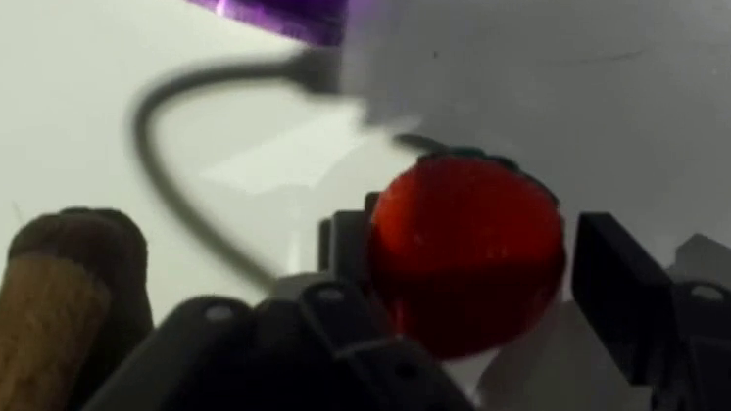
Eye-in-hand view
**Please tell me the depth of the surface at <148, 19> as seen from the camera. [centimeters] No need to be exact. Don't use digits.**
Nineteen centimetres.

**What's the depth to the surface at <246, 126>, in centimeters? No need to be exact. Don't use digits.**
Nineteen centimetres.

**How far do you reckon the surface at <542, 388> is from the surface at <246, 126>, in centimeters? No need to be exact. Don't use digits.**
Eleven centimetres.

